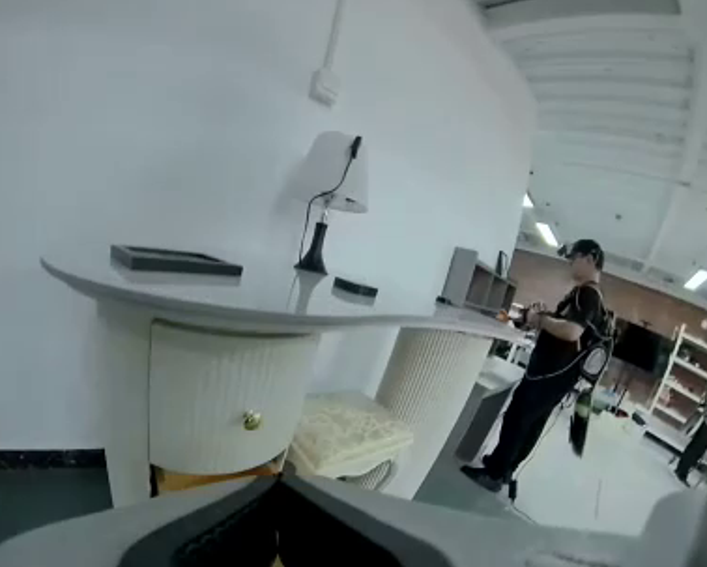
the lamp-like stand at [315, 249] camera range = 79.7 centimeters.
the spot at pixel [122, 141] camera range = 52.8 centimeters.
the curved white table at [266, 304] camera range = 25.5 centimeters.
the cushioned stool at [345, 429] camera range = 63.8 centimeters.
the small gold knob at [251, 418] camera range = 31.4 centimeters.
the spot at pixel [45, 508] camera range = 32.7 centimeters.
